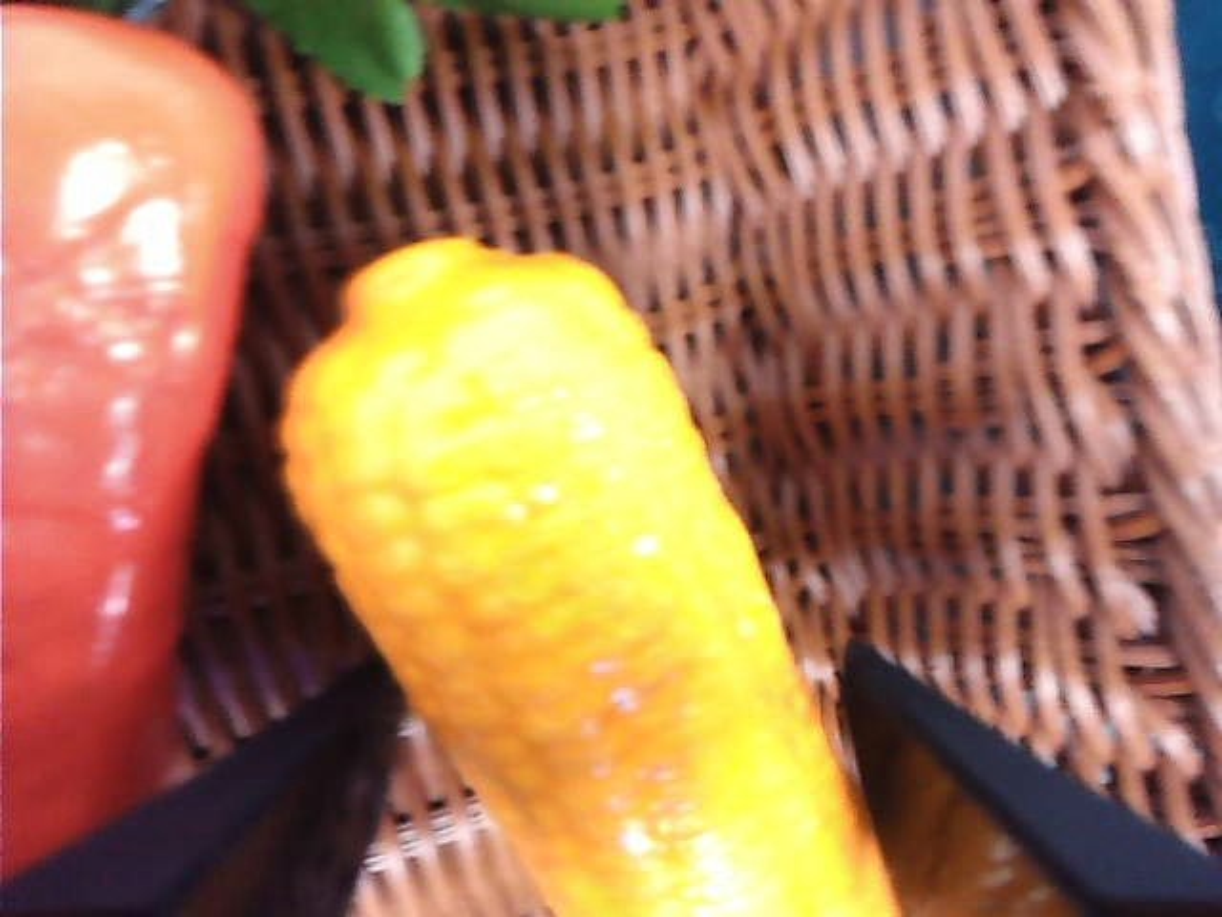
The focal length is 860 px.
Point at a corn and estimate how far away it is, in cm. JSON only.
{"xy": [573, 614], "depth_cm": 9.2}
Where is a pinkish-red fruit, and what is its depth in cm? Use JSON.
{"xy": [96, 381], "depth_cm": 8.8}
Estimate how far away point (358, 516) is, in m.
0.089
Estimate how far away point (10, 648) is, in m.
0.089
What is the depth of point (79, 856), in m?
0.074
